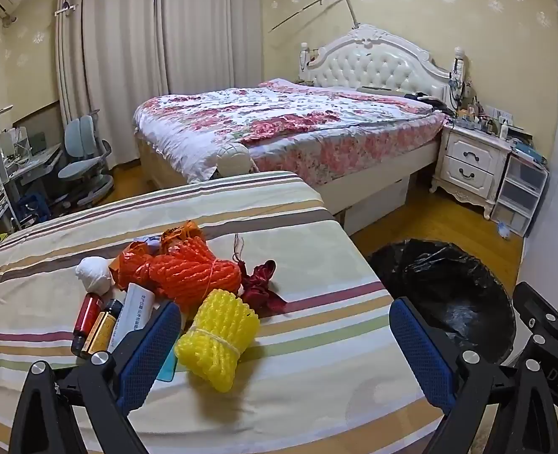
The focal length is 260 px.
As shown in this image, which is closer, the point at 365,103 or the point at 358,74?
the point at 365,103

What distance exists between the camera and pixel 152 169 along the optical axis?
179.2 cm

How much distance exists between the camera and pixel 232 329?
169 mm

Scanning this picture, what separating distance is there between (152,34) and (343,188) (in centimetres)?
262.3

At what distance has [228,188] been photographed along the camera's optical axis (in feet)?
1.47

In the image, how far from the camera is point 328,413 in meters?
0.15

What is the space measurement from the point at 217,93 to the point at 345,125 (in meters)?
1.60

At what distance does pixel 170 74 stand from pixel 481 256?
3.19 meters

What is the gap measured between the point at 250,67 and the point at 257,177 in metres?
3.06

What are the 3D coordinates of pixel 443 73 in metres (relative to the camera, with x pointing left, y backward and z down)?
(-1.332, -1.515, -1.260)

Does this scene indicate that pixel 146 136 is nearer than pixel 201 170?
No

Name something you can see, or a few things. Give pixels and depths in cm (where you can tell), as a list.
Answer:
- small white crumpled ball (93, 274): 21.5 cm
- white tube (133, 312): 19.6 cm
- bumpy yellow foam net roll (217, 342)
- crinkly dark red wrapper (261, 285): 23.3 cm
- flowery blanket (280, 125): 82.0 cm

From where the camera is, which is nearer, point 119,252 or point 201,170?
point 119,252

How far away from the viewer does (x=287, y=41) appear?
8.890ft

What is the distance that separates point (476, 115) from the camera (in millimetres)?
1408

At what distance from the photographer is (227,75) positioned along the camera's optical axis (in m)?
2.70

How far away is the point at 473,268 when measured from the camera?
34.8 cm

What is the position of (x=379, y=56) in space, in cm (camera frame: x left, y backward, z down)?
(-91.8, -188.5, -159.1)
